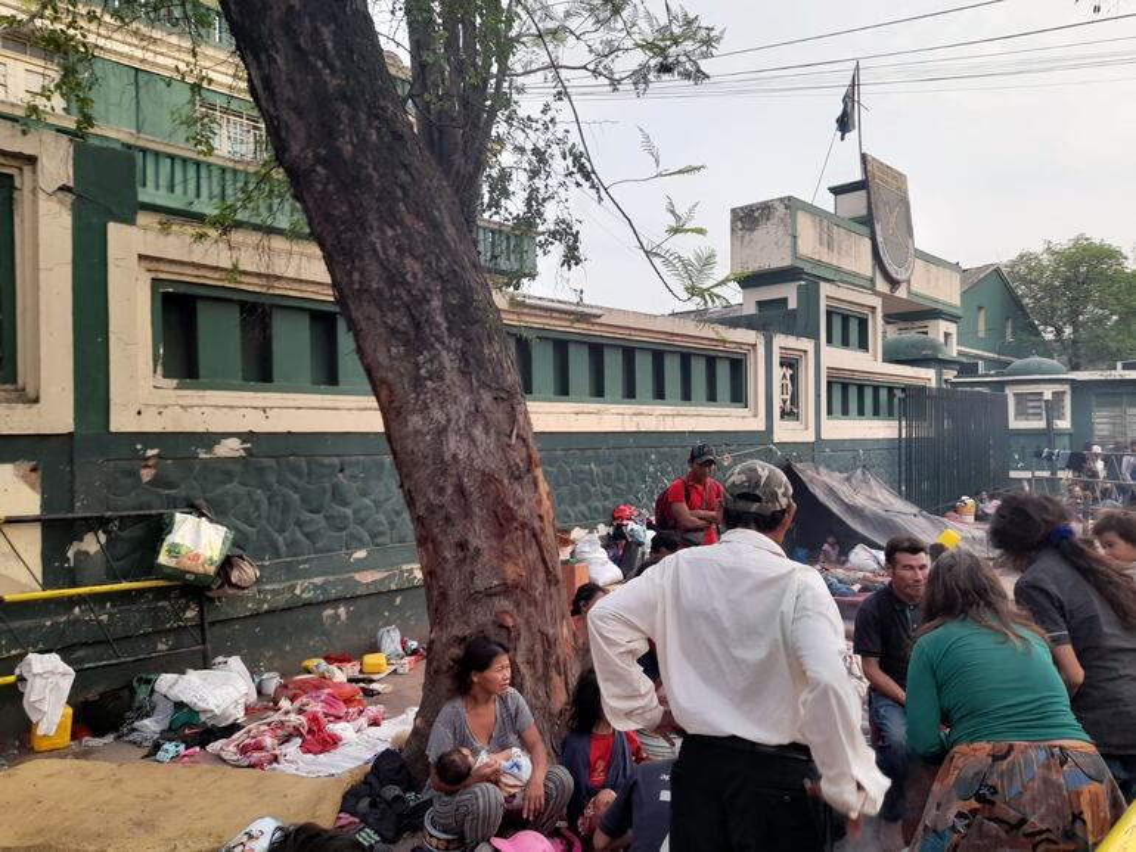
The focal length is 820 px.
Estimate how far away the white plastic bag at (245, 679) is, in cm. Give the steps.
Endpoints: (214, 659), (255, 702)
True span: about 39.7 cm
Span in the image = sqrt((255 - 214)^2 + (702 - 659)^2) = 59 px
Depth = focal length * true span / span in the image = 820 * 39.7 / 59 = 551.8 cm
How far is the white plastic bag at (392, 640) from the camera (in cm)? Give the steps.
Endpoints: (392, 624), (392, 660)
True span: about 29.2 cm
Span in the image = 660 - 624 = 36 px
Depth = focal length * true span / span in the image = 820 * 29.2 / 36 = 665.1 cm
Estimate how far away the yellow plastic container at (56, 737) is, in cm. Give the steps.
Endpoints: (30, 746), (73, 719)
True span: about 29.7 cm
Span in the image = sqrt((73 - 30)^2 + (746 - 719)^2) = 51 px
Depth = focal length * true span / span in the image = 820 * 29.7 / 51 = 477.5 cm
